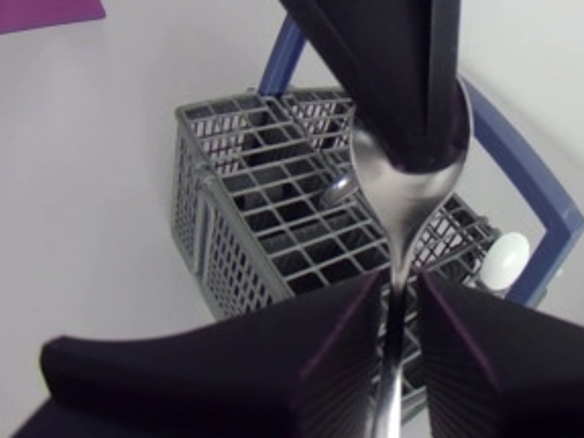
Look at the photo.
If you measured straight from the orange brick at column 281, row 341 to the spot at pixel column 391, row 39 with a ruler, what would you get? not found
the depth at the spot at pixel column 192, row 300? 335 mm
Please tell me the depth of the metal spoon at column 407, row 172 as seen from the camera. 98 mm
